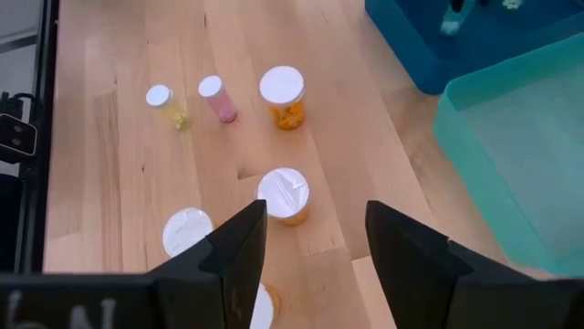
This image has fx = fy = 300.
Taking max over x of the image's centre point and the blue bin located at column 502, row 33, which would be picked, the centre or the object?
the object
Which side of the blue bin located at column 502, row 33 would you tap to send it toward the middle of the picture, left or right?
right
